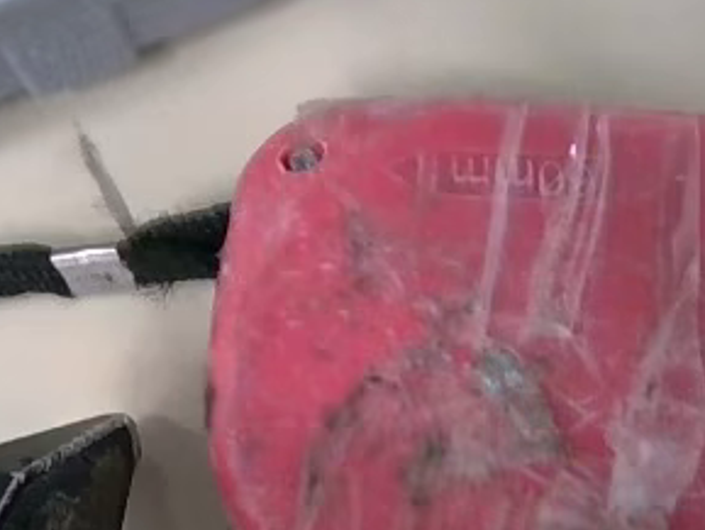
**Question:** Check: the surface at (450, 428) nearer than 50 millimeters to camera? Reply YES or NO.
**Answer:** NO.

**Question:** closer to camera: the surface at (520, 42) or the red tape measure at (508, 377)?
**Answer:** The red tape measure at (508, 377).

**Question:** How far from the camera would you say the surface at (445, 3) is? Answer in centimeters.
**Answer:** 12.7 centimeters.

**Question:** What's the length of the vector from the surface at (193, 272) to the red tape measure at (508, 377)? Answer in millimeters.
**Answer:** 41 millimeters.

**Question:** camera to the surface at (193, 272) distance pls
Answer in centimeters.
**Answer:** 11.0 centimeters.

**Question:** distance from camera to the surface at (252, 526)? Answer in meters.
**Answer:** 0.081 meters.

